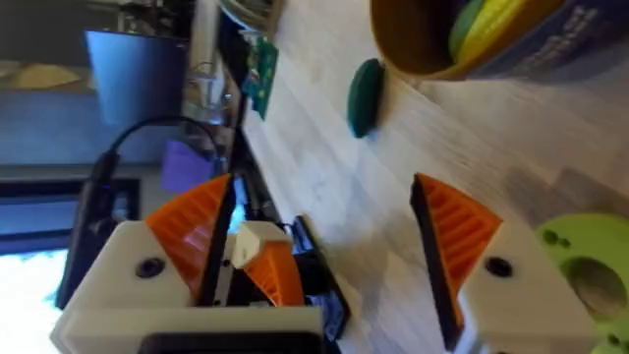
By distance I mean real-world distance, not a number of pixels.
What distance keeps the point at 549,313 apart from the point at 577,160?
0.474 ft

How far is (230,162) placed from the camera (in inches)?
61.46

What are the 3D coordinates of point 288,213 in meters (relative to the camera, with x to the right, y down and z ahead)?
(-0.056, 0.079, 0.669)

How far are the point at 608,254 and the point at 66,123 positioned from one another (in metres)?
3.248

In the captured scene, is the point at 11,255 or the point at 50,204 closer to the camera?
the point at 11,255

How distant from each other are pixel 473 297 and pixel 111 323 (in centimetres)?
12.4

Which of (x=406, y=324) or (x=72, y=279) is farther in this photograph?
(x=406, y=324)

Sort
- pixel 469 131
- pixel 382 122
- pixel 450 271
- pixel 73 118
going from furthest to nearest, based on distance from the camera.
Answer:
pixel 73 118 > pixel 382 122 > pixel 469 131 > pixel 450 271

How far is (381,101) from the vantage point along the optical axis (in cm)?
41.0

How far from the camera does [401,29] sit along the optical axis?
260 mm

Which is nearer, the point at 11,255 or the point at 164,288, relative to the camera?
the point at 164,288

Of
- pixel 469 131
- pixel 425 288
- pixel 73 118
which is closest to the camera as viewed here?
pixel 469 131

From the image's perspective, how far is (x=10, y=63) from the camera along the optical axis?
7.732 ft

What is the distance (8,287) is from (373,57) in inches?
123.35

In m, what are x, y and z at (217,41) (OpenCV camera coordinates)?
(-0.542, -0.698, 1.928)

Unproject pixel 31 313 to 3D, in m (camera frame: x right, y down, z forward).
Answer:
(-1.946, 0.961, 2.433)

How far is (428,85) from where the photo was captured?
1.132 ft

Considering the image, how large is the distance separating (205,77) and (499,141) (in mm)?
1838

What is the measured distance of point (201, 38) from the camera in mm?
2271

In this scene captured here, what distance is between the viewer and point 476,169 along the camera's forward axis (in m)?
0.296

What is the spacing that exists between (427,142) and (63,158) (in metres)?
3.295

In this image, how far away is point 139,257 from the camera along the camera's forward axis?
14.2cm

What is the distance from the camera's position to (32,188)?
2.792m
